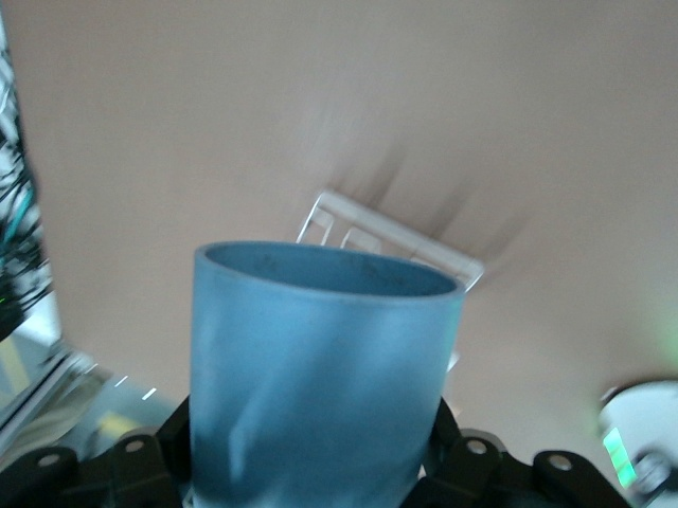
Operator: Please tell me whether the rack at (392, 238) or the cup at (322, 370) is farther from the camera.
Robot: The rack
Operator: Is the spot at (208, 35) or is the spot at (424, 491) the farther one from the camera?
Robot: The spot at (208, 35)
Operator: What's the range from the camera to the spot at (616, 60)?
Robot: 34.8 centimeters
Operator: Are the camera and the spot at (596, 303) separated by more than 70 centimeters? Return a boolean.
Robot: False
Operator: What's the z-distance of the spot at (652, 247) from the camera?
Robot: 44.9 centimeters
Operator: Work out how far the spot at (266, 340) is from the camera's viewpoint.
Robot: 10.0 centimeters
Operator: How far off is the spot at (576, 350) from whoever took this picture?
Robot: 57.4 centimeters
